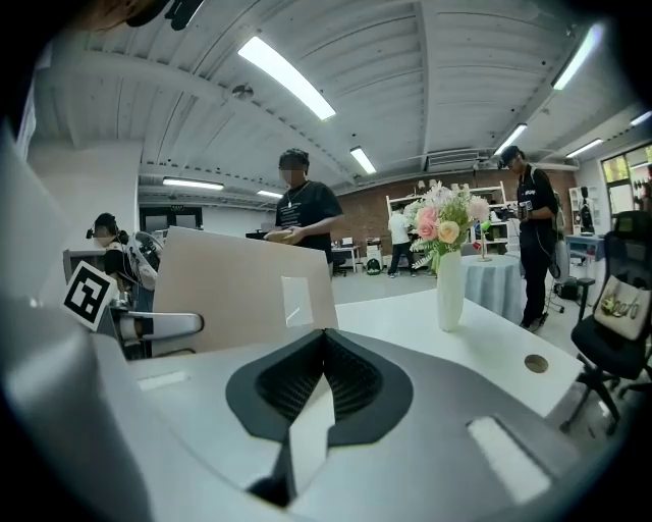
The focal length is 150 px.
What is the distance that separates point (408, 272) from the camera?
11.218ft

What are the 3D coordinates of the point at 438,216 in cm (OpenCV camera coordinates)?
(22.0, -7.8, 26.1)

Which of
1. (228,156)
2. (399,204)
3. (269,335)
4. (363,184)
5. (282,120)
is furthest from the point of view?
(363,184)

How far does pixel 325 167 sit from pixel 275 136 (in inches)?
64.77

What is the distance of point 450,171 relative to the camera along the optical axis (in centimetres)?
316.4

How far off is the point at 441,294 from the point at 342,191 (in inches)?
189.46

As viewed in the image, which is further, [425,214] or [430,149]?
[430,149]

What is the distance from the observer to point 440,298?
0.31 meters

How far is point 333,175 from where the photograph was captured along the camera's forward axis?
4.01 m

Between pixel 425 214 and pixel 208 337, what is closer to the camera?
pixel 208 337

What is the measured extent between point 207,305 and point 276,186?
4.60 meters

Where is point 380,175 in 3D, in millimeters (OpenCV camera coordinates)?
(1543, -2320, 4040)

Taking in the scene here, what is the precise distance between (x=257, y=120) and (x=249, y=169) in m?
1.65

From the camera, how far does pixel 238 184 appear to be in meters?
3.15

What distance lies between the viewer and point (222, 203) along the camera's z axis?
3854 mm

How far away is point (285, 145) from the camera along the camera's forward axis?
2.34 metres

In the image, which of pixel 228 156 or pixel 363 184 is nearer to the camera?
pixel 228 156

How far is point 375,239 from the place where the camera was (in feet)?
13.83

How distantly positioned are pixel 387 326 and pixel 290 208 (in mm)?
945

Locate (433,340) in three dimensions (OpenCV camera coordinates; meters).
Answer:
(0.252, 0.199, 0.296)

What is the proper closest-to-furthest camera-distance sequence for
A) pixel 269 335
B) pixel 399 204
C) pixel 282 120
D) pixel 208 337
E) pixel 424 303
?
pixel 208 337 → pixel 269 335 → pixel 424 303 → pixel 282 120 → pixel 399 204

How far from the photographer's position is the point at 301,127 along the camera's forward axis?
77.05 inches

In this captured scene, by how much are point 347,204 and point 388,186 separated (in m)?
1.34
